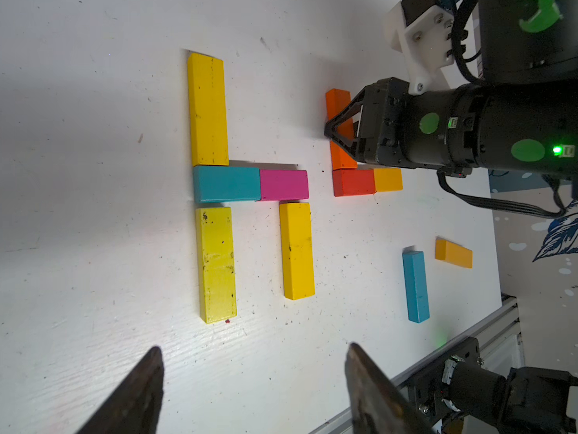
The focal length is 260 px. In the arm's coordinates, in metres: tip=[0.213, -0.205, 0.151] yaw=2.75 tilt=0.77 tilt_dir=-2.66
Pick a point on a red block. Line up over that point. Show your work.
Red block: at (351, 180)
Spot straight below the gripper: (163, 289)
Error right in the image ≈ 0.209 m
Error up in the image ≈ 0.098 m
Image right, in the arm's axes = (cos(yaw), sin(yaw)) = (cos(2.75), sin(2.75)) = (-0.924, 0.382)
Image up, in the arm's axes = (-sin(yaw), cos(yaw)) = (-0.382, -0.924)
Move = error right * image right + error up * image up = 0.209 * (-0.924, 0.382) + 0.098 * (-0.382, -0.924) = (-0.231, -0.011) m
New position = tip + move = (0.213, -0.205) + (-0.231, -0.011) = (-0.018, -0.216) m
Length of the move = sqrt((-0.231)^2 + (-0.011)^2) = 0.231 m
Already lined up (within 0.02 m)? 0.231 >= 0.02, so no
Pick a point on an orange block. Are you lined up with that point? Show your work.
Orange block: at (338, 97)
Spot straight below the gripper: (163, 289)
Error right in the image ≈ 0.190 m
Error up in the image ≈ 0.189 m
Image right, in the arm's axes = (cos(yaw), sin(yaw)) = (cos(2.75), sin(2.75)) = (-0.924, 0.382)
Image up, in the arm's axes = (-sin(yaw), cos(yaw)) = (-0.382, -0.924)
Move = error right * image right + error up * image up = 0.190 * (-0.924, 0.382) + 0.189 * (-0.382, -0.924) = (-0.248, -0.102) m
New position = tip + move = (0.213, -0.205) + (-0.248, -0.102) = (-0.035, -0.307) m
Length of the move = sqrt((-0.248)^2 + (-0.102)^2) = 0.268 m
Lined up (within 0.02 m)? 0.268 >= 0.02, so no
